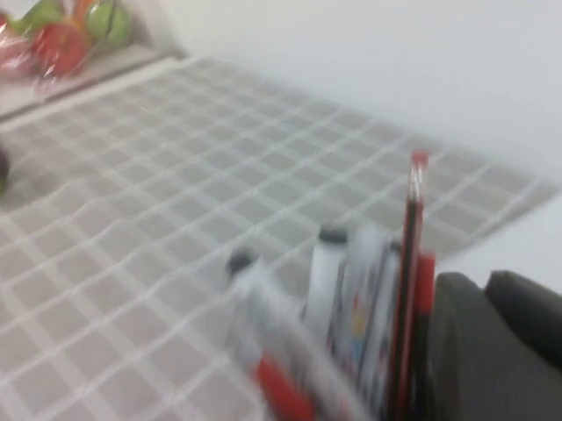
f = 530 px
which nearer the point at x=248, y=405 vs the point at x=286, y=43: the point at x=248, y=405
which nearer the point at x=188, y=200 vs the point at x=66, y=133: the point at x=188, y=200
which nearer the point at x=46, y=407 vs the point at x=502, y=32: the point at x=46, y=407
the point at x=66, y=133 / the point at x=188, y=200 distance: 244mm
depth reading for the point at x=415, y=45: 516mm
